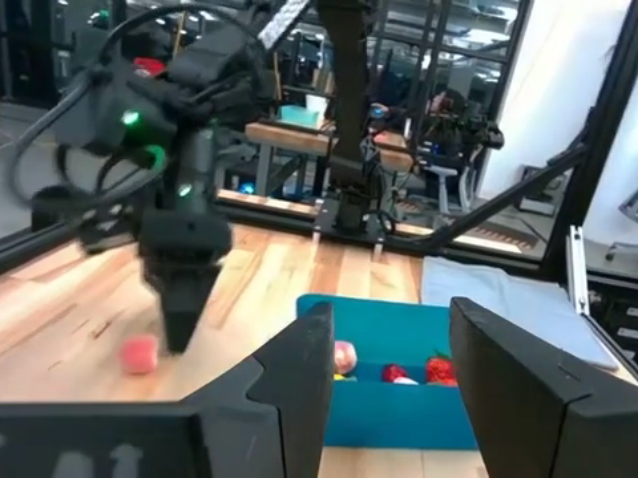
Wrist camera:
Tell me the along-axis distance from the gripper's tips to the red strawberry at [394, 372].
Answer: approximately 0.231 m
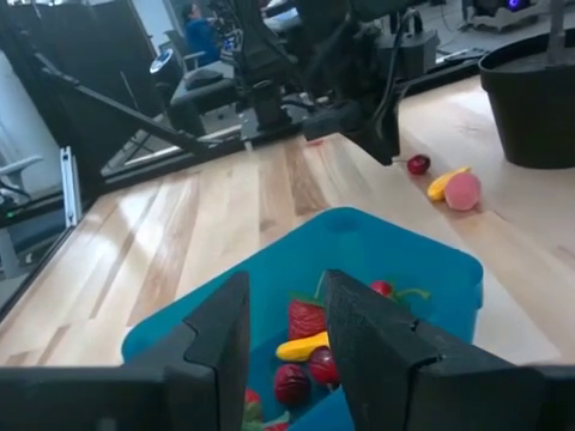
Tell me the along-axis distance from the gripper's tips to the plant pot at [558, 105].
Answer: approximately 0.239 m
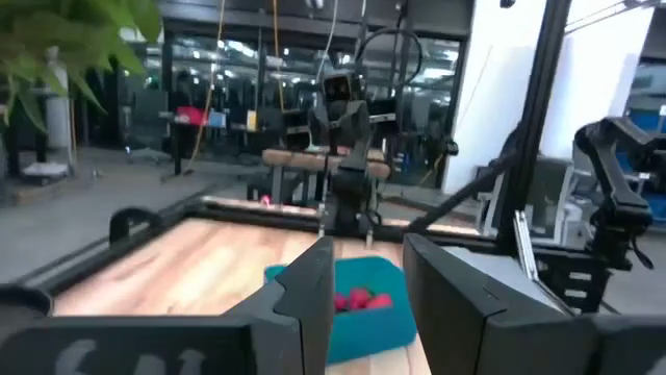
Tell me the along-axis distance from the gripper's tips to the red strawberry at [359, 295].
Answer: approximately 0.296 m
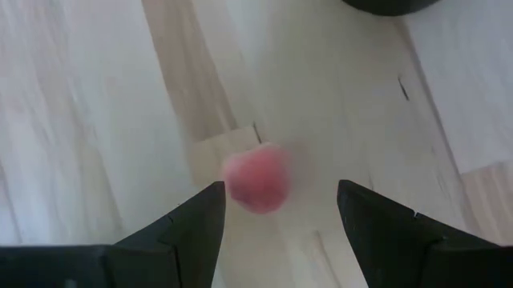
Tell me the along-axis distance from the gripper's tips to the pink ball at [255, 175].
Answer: approximately 0.019 m
